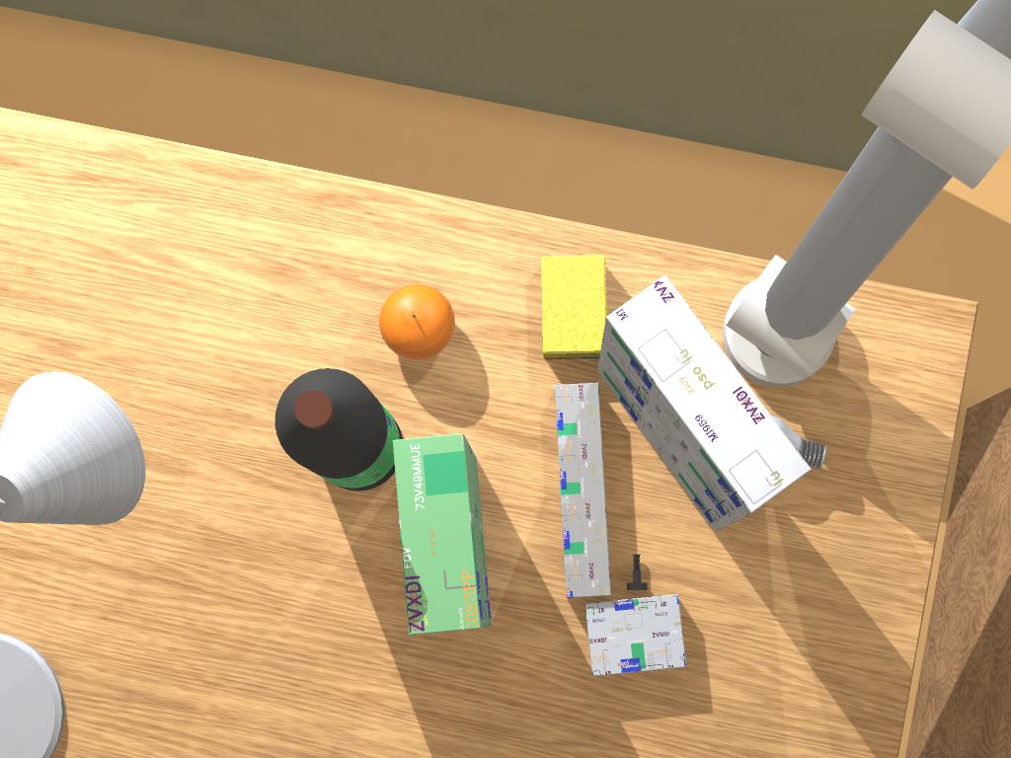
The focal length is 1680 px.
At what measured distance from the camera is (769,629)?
5.292 ft

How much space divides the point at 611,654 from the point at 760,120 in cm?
92.6

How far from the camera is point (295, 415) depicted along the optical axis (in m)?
1.34

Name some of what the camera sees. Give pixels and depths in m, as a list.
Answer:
- bolt (636, 576): 1.611 m
- sponge (573, 306): 1.624 m

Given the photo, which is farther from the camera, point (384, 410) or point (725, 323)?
point (725, 323)

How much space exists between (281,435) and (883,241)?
0.52 meters

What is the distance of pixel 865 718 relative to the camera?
159.9 centimetres

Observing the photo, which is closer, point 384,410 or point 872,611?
point 384,410

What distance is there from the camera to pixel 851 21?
72.19 inches

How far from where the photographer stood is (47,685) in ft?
5.28

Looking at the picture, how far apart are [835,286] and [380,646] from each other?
0.57 metres

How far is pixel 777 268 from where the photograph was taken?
153.0cm

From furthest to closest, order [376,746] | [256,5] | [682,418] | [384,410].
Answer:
[256,5] → [376,746] → [384,410] → [682,418]

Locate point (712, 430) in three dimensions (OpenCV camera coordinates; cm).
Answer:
(16.4, 4.1, 133.2)

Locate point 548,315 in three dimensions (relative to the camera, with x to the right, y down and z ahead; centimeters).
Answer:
(4.2, -6.2, 162.3)

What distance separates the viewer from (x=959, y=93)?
106.4 centimetres

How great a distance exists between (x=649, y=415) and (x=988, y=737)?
0.67m

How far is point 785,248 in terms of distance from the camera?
237.5cm
